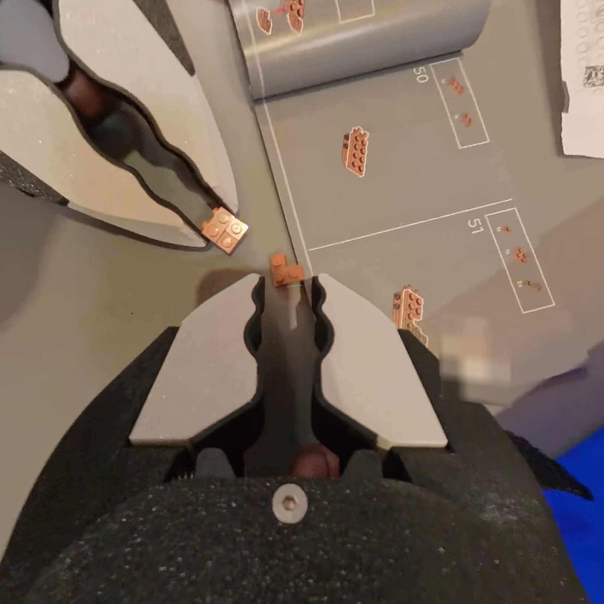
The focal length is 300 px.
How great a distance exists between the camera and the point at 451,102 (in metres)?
0.172

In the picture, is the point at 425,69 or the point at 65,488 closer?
the point at 65,488

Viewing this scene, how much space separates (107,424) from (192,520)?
0.031 m

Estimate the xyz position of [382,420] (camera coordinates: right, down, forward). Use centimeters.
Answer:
(1.8, 2.7, 6.9)

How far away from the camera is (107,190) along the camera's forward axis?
0.363 feet

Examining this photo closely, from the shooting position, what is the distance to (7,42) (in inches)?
3.80

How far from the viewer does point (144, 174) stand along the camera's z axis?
16.2 cm

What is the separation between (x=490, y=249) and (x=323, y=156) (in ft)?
0.337

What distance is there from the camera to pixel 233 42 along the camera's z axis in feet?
0.580

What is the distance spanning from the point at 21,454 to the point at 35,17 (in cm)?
18.3

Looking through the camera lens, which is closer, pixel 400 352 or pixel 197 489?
pixel 197 489

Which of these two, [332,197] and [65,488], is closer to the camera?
[65,488]

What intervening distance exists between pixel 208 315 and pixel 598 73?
252 millimetres

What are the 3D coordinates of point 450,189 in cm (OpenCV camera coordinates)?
(8.1, -6.2, 16.5)

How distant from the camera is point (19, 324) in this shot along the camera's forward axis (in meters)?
0.147

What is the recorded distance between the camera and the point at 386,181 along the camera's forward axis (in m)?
0.164

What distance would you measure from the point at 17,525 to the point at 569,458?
199 mm

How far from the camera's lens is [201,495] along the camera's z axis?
50 mm

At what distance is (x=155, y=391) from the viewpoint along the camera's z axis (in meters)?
0.071

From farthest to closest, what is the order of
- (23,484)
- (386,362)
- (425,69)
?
(425,69) > (23,484) > (386,362)

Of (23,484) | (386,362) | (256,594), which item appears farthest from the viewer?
(23,484)

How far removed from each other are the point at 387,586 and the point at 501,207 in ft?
0.592

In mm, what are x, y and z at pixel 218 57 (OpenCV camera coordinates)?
(-50, -147, 175)
